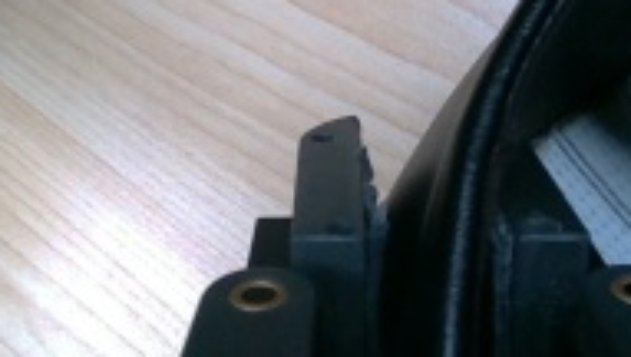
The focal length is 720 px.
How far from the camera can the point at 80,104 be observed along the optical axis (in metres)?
0.18

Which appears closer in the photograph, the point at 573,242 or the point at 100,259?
the point at 573,242

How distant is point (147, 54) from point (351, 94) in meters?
0.05

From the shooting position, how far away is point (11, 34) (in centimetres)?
18.4

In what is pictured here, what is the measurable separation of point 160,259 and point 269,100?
45 mm

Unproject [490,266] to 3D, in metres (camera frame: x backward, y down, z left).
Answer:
(-0.077, 0.009, -0.019)

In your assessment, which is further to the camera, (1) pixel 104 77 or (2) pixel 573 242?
(1) pixel 104 77

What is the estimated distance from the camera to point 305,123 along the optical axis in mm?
168

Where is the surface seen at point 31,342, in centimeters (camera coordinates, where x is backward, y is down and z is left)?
(-17.4, 3.8, 6.6)

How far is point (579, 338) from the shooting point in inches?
2.70

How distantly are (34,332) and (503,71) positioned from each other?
5.52 inches

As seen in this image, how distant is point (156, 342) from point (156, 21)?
7.7 centimetres

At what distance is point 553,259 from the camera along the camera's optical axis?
74 millimetres

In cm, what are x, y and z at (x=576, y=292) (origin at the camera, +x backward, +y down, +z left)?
(-7.3, 1.2, -2.7)

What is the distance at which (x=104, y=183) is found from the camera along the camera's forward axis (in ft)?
0.57

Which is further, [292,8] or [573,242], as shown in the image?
[292,8]

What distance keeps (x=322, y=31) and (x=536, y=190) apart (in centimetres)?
9.7

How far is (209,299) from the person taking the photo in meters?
0.07

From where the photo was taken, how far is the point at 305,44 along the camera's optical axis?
170 mm

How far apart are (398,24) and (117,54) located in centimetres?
7.0

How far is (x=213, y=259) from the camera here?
0.553 feet
